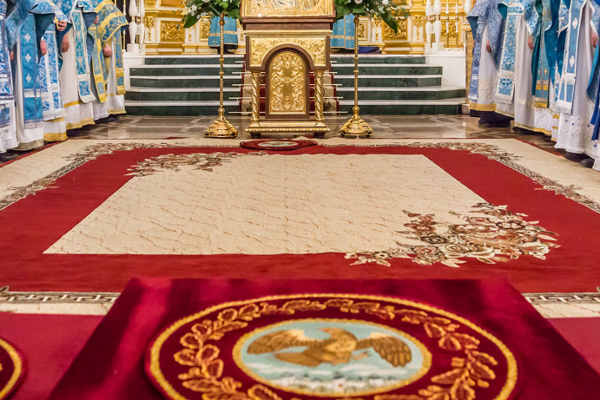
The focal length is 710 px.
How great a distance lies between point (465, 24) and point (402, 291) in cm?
994

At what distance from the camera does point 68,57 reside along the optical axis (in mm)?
8784

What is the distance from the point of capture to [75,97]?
904cm

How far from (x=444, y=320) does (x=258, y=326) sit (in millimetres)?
554

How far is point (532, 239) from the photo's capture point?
3.55 m

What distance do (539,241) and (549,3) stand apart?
158 inches

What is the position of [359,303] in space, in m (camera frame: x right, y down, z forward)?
(0.20, 0.33, 2.33)

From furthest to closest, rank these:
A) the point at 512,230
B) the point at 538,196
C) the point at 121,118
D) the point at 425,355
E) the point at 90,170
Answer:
the point at 121,118, the point at 90,170, the point at 538,196, the point at 512,230, the point at 425,355

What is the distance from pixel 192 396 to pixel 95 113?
9.22 m

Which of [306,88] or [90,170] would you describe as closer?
[90,170]

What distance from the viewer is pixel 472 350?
192cm

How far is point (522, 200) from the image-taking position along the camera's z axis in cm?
461

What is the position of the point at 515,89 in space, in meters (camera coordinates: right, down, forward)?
(2.63, -1.34, 8.51)

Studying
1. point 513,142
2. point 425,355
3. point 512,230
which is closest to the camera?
point 425,355

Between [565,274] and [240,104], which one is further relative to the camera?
[240,104]

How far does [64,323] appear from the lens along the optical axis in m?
2.44

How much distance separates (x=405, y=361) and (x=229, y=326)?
0.55 meters

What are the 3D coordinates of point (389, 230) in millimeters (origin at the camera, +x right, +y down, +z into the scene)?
(479, 161, 3799)

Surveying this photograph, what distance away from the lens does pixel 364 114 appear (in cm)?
1188

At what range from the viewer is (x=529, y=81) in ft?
26.5

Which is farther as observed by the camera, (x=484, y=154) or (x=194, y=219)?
(x=484, y=154)

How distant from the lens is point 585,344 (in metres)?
2.18

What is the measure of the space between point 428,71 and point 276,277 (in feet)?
36.6
